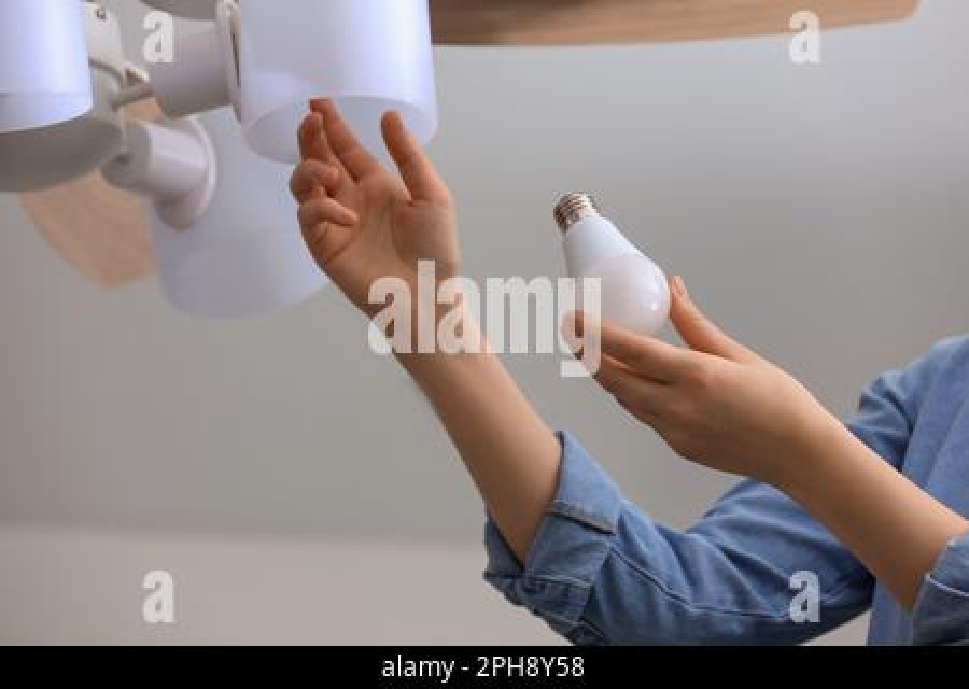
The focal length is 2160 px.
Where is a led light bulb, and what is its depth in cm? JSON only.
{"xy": [612, 268], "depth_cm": 143.4}
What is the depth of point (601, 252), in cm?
144.5
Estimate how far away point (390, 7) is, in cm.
134.7
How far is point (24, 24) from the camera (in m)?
1.315
